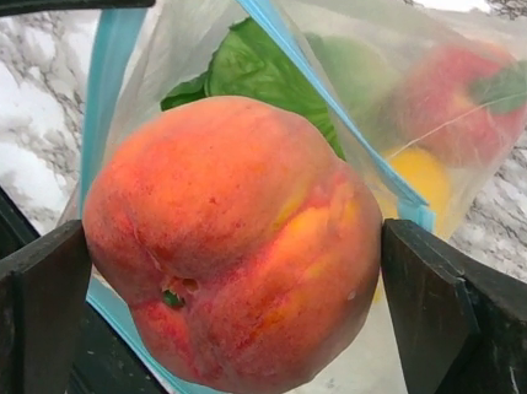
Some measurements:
[INFO] fingertips → the pink-orange peach: 3 cm.
